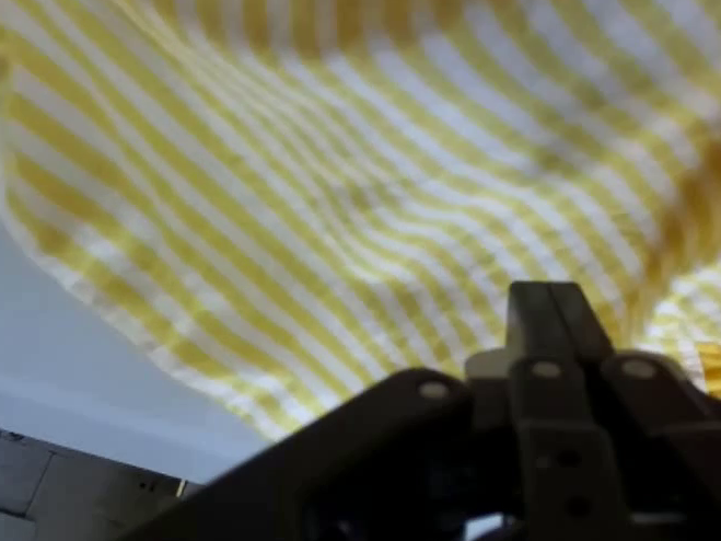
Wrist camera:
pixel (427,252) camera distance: 0.18 m
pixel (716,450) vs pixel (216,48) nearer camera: pixel (716,450)
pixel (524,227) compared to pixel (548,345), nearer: pixel (548,345)
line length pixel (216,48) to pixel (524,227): 0.07 m
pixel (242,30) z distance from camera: 0.15 m
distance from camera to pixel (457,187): 0.17 m
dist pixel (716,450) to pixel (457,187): 0.09 m
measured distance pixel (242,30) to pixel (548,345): 0.08 m
